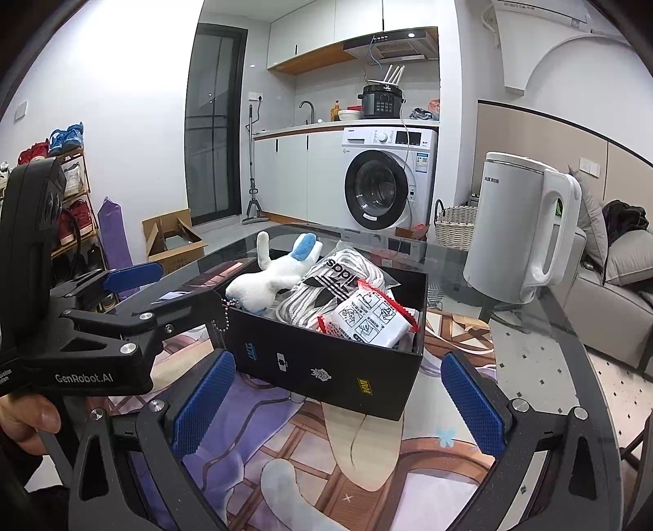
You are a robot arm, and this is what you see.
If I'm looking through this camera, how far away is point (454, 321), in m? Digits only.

0.29

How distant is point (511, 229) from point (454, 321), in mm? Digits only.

167

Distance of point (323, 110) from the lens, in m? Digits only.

2.07

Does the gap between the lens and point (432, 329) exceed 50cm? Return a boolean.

False

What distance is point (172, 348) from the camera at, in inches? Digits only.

9

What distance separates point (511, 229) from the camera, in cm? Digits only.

30

